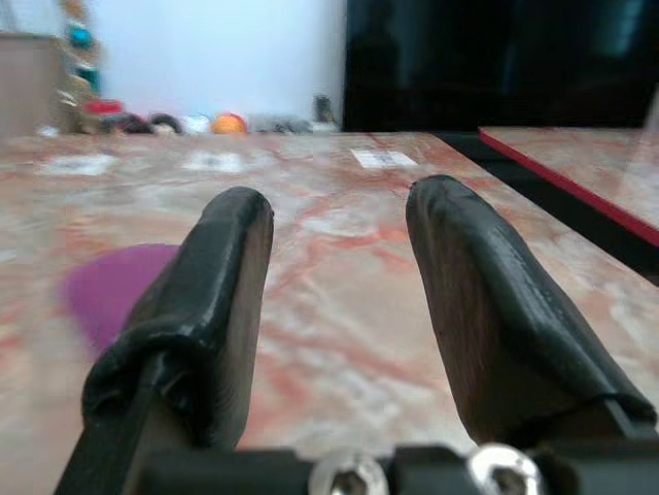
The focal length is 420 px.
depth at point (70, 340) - 29.2 cm
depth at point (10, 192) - 54.6 cm
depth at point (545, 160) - 71.8 cm
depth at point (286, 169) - 66.7 cm
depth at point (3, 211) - 48.7 cm
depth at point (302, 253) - 41.4 cm
